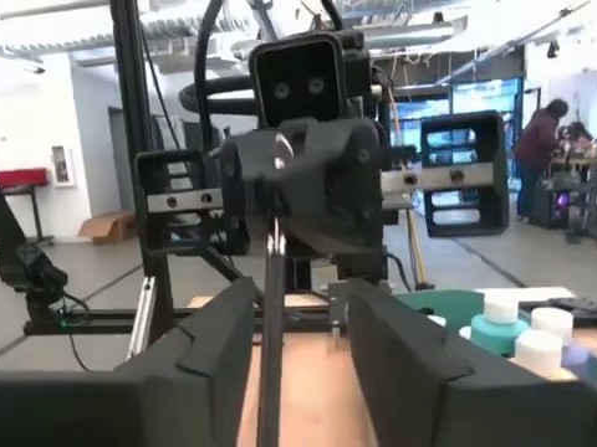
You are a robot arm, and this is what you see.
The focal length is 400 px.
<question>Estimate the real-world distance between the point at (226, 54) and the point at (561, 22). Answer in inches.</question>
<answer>That's roughly 154.9 in.</answer>
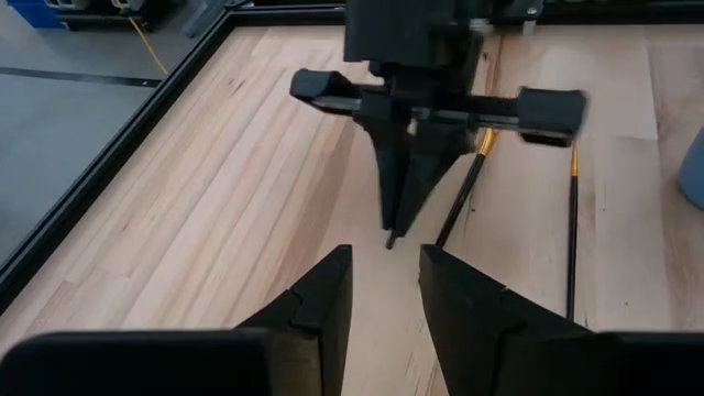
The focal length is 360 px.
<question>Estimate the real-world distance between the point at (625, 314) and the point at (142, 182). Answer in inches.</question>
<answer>That's roughly 17.8 in.</answer>
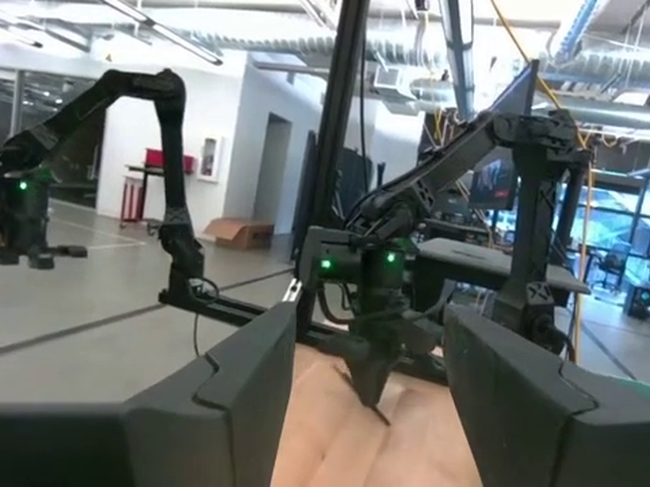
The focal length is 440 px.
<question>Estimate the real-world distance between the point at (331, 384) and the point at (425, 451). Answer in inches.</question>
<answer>That's roughly 6.7 in.</answer>
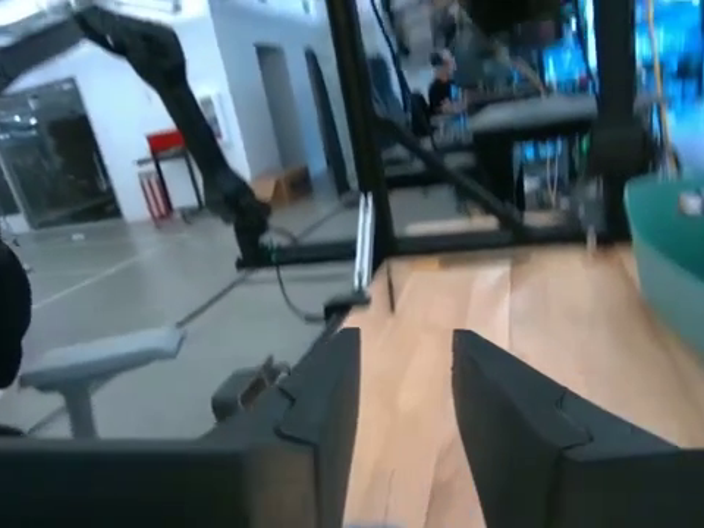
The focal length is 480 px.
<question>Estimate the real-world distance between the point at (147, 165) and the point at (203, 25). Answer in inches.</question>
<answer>That's roughly 67.4 in.</answer>
